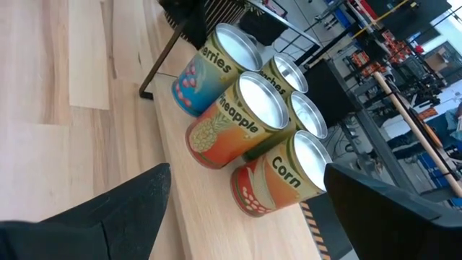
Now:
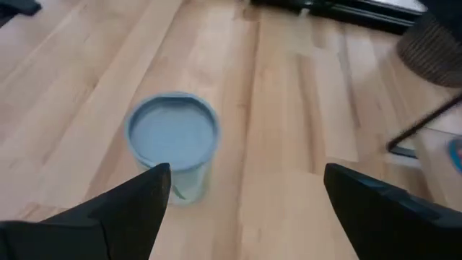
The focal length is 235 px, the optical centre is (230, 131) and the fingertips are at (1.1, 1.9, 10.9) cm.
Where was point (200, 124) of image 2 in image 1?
out of view
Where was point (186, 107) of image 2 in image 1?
out of view
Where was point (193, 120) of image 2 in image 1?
out of view
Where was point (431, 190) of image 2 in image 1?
[161, 132]
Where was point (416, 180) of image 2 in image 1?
[156, 123]
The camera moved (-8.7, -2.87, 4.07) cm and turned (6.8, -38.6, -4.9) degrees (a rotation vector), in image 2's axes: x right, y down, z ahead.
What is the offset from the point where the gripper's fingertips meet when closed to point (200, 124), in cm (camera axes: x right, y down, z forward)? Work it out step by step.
Match in image 1: out of view, so can't triangulate
Depth by eye ≈ 17.0 cm
Right of the camera = (x - centre x) × depth / focal length = (200 - 230) × 17.0 / 235 = -2.2 cm
Down from the camera = (y - centre y) × depth / focal length = (124 - 131) × 17.0 / 235 = -0.5 cm
From the fingertips = (right, down, depth) - fingertips = (-2.2, -0.5, 17.0) - (1.1, 1.9, 10.9) = (-3.3, -2.4, 6.1) cm
Between the fingers? no
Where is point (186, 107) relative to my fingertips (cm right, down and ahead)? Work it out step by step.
Match in image 1: out of view, so can't triangulate
Depth by eye ≈ 17.7 cm
Right of the camera = (x - centre x) × depth / focal length = (186 - 230) × 17.7 / 235 = -3.3 cm
Down from the camera = (y - centre y) × depth / focal length = (107 - 131) × 17.7 / 235 = -1.8 cm
From the fingertips = (right, down, depth) - fingertips = (-3.3, -1.8, 17.7) - (1.1, 1.9, 10.9) = (-4.4, -3.7, 6.8) cm
Between the fingers? no
